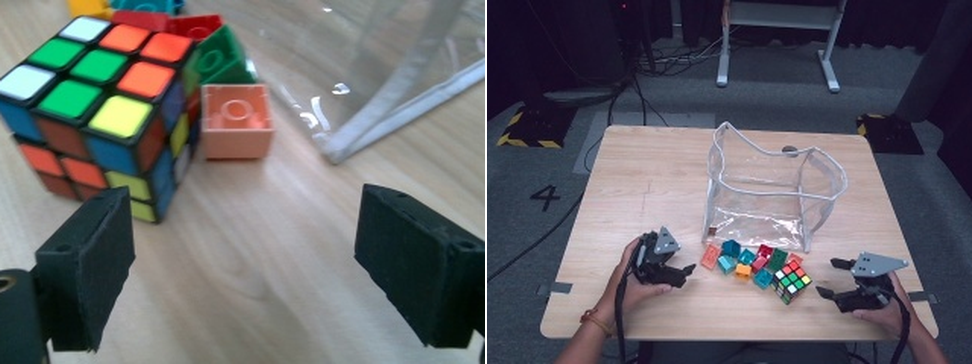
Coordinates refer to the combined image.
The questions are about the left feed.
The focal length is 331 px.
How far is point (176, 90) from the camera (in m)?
0.12
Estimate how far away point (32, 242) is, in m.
0.14
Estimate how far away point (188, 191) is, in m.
0.16
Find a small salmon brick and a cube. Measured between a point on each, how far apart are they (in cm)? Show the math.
Small salmon brick: pixel (237, 120), depth ≈ 15.5 cm
Cube: pixel (100, 114), depth ≈ 10.6 cm
Gap in the image plane ≈ 4.7 cm
Depth gap = 15.5 - 10.6 = 4.9 cm
Distance = √(gap in the image plane² + depth gap²) = √(4.7² + 4.9²) = 6.8 cm
